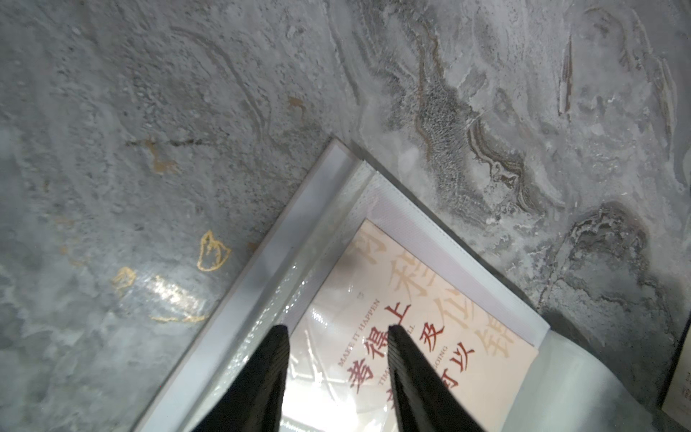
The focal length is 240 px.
[INFO] the cream card seen at (380, 288) approach depth from the jaw tips: 1 inch
[INFO] L/R of the cream card seen at (380, 288) w.r.t. gripper: Right
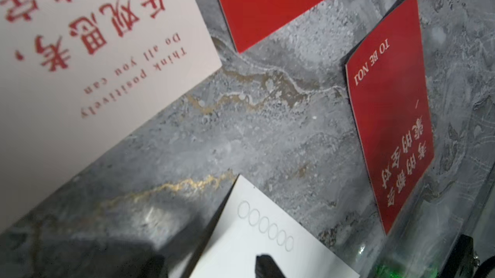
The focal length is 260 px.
[INFO] the red card seen at (385, 75) approach depth from the jaw tips: 4 inches
[INFO] L/R of the red card seen at (385, 75) w.r.t. gripper: Right
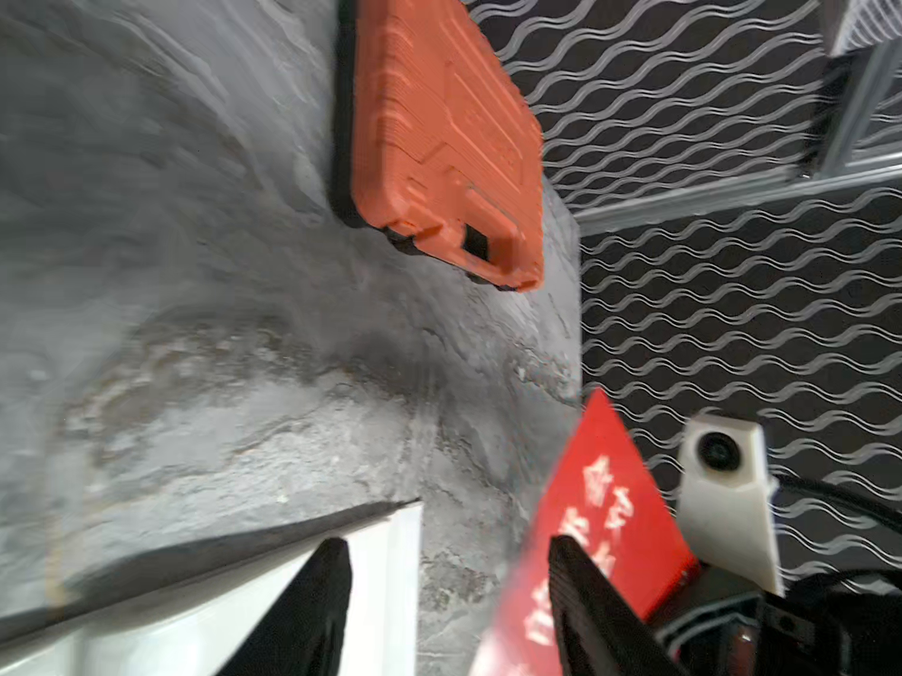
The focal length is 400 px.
[INFO] the orange tool case seen at (436, 161) approach depth from the jaw tips: 9 inches
[INFO] L/R of the orange tool case seen at (436, 161) w.r.t. gripper: Left
